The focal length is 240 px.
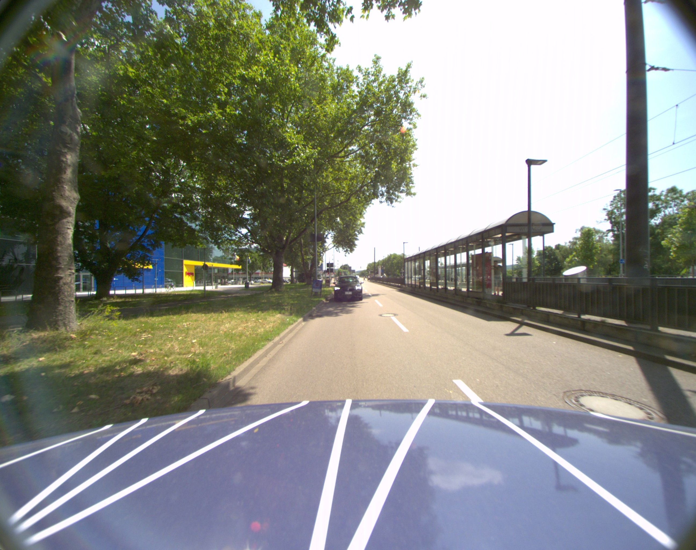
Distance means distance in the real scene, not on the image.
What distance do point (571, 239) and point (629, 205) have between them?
8507cm

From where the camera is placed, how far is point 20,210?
16.6 metres

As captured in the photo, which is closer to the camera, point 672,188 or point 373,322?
point 373,322

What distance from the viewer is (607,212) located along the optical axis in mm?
42659

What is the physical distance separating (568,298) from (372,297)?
13213mm

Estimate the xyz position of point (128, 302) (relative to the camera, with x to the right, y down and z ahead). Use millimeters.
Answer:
(-17818, 1964, 19685)

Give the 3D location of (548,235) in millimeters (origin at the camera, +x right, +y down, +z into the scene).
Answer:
(7059, -1502, 8656)

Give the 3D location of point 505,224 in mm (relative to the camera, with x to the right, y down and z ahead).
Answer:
(5629, -1895, 8799)

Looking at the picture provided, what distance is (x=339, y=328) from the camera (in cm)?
781

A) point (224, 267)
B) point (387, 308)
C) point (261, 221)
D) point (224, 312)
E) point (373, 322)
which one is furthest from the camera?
point (224, 267)

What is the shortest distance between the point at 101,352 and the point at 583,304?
33.9ft

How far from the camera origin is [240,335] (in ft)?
20.9

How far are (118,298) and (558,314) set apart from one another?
101 ft

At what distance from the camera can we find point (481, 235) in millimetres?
10133

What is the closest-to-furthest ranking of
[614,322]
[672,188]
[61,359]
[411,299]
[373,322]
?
1. [61,359]
2. [614,322]
3. [373,322]
4. [411,299]
5. [672,188]

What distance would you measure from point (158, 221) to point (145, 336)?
972 inches

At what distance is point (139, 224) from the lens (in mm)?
26493

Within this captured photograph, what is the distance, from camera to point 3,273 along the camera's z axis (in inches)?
863

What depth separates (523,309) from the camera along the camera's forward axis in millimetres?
7937

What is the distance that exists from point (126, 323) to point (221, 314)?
2.87 meters

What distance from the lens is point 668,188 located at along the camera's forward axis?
39348 millimetres

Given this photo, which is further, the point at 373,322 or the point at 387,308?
the point at 387,308

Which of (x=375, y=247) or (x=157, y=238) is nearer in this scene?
(x=157, y=238)
